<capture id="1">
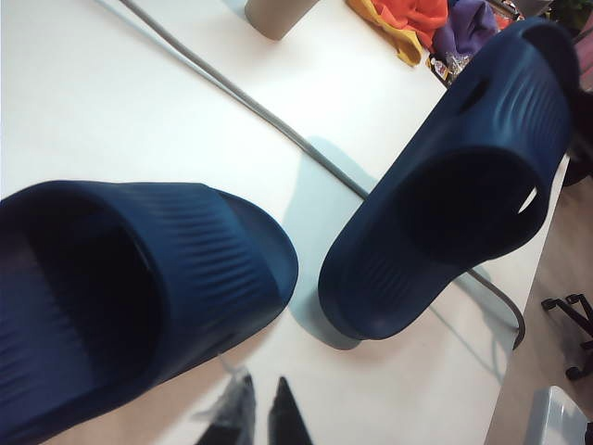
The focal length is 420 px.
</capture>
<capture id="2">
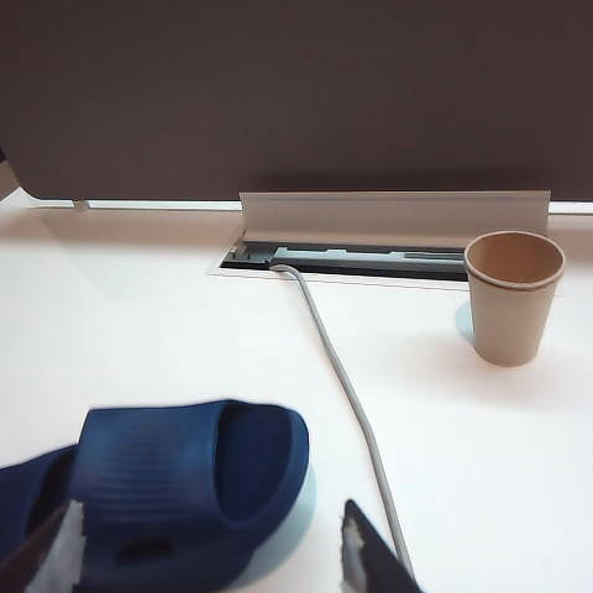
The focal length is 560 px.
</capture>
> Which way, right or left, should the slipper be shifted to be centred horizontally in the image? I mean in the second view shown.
right
